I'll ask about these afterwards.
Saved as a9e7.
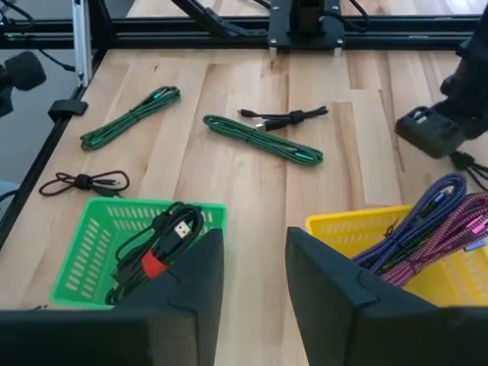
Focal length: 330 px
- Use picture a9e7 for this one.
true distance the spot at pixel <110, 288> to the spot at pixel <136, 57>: 0.42 m
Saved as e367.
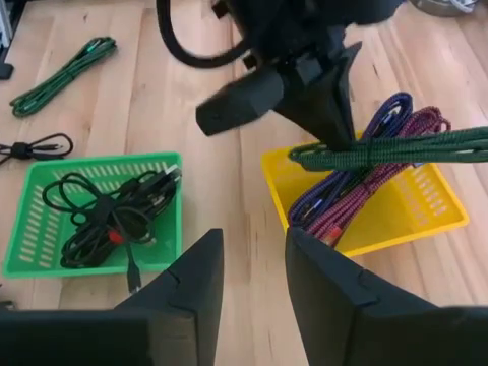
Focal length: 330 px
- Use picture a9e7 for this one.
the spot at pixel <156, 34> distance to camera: 0.60 m
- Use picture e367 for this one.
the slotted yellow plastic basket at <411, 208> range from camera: 0.34 m
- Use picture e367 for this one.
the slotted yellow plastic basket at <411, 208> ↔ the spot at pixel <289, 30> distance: 0.23 m
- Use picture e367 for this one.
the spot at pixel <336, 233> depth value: 0.29 m
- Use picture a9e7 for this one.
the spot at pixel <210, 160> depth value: 0.44 m
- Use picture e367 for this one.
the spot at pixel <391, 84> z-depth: 0.43 m
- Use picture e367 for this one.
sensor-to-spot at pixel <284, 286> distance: 0.31 m
